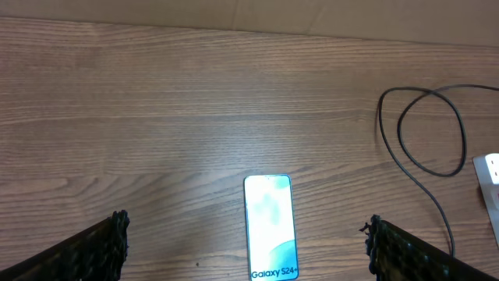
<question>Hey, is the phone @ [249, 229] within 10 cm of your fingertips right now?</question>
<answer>no</answer>
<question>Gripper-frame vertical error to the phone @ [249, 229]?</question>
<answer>down by 21.4 cm</answer>
